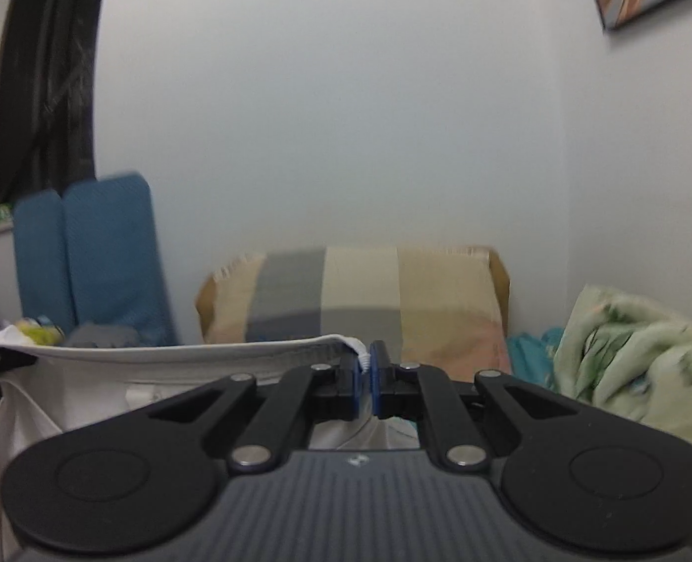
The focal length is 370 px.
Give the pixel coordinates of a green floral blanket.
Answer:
(651,361)

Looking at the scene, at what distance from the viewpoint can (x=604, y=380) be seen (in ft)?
1.451

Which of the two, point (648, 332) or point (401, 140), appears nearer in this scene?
point (648, 332)

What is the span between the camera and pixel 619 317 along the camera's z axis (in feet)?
1.648

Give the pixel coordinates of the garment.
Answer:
(156, 376)

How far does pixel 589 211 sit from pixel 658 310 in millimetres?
540

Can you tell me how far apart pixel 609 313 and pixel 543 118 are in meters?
0.695

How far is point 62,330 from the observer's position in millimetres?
1015

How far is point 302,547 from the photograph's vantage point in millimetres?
39

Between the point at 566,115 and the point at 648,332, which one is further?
the point at 566,115

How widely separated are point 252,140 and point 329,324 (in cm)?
59.1

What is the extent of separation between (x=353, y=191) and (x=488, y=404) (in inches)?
38.11

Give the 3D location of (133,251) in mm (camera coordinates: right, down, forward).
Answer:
(-704, -90, 1069)

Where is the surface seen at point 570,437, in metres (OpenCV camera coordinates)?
(0.042, 0.030, 0.056)

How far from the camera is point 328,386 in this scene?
10.0 centimetres

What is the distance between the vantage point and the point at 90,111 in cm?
106.8

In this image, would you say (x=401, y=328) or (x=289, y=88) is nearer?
(x=401, y=328)

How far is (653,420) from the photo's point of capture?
10.69 inches

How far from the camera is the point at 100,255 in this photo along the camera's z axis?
1.046 meters
